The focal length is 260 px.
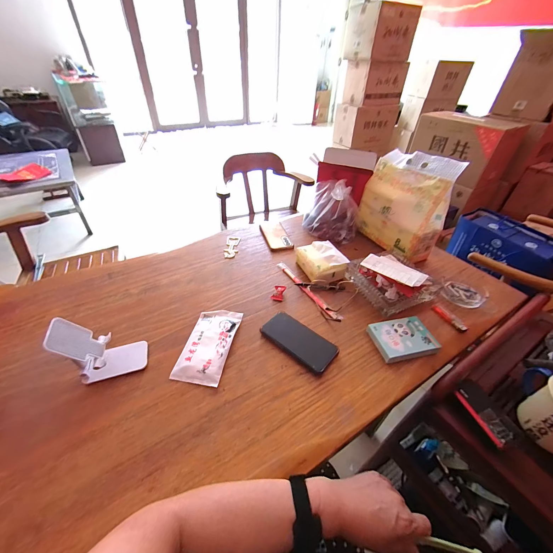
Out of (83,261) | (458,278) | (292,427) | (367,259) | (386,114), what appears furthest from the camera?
(386,114)

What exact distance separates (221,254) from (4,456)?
0.568m

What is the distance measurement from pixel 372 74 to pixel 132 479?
260.4 cm

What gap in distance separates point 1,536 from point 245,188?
4.910 ft

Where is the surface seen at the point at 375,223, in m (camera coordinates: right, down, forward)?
(0.314, -0.167, 0.823)

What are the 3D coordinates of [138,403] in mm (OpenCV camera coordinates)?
(-239, 219, 449)

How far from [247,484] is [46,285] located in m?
0.672

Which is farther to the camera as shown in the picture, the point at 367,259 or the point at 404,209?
the point at 404,209

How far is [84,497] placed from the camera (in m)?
0.352

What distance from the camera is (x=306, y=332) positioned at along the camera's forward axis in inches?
22.25

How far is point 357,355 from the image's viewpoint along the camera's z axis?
0.536 metres

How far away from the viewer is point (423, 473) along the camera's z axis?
0.652 m

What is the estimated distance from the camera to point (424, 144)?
1.623 m

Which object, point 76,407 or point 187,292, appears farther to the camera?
point 187,292

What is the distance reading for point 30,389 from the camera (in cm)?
45.8

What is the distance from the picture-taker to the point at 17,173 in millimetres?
1883

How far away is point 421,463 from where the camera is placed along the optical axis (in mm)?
660

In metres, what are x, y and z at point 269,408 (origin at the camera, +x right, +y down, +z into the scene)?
(-0.011, 0.227, 0.448)

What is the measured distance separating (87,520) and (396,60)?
2.808 m

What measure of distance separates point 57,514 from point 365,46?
2694 millimetres

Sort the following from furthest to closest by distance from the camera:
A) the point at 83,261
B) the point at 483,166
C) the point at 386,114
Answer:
the point at 386,114 → the point at 483,166 → the point at 83,261

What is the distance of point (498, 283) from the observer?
0.725 metres

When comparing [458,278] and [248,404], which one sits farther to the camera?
[458,278]
